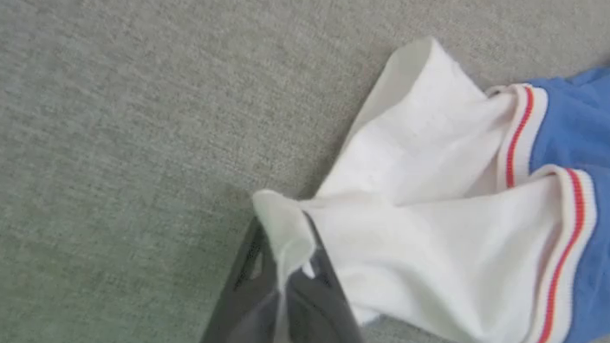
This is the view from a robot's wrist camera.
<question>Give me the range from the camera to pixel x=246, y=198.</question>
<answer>0.121 m</answer>
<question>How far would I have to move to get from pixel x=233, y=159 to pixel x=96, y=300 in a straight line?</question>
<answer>0.051 m</answer>
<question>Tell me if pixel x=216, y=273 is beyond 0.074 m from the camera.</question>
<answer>Yes</answer>
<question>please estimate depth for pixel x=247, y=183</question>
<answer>0.121 m</answer>
